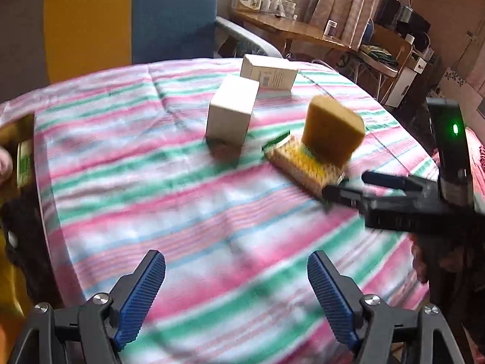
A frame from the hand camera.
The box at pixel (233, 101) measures 0.050 m across.
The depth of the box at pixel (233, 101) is 0.263 m.
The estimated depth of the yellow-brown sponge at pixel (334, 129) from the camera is 0.262 m.
